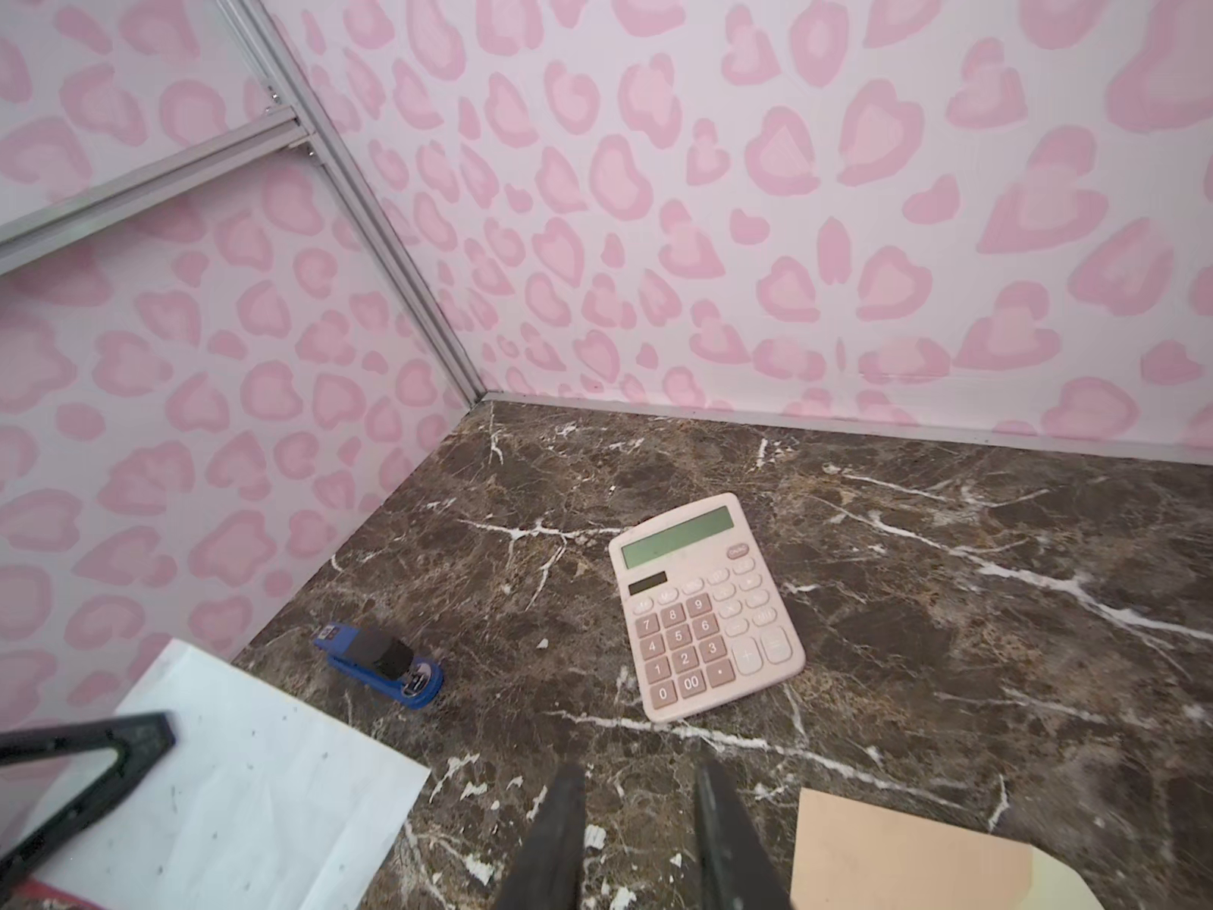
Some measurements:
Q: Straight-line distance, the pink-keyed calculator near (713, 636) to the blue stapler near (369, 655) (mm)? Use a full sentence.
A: The Euclidean distance from the pink-keyed calculator near (713, 636) to the blue stapler near (369, 655) measures 283 millimeters.
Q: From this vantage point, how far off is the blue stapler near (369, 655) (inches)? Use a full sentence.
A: From the lens, the blue stapler near (369, 655) is about 16.6 inches away.
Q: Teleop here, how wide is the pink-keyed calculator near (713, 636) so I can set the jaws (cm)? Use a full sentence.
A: To grasp the pink-keyed calculator near (713, 636), the gripper must open about 11.8 centimeters.
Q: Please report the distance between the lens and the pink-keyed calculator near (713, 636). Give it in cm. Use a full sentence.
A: Seen from the camera, the pink-keyed calculator near (713, 636) lies at a depth of 37.6 centimeters.
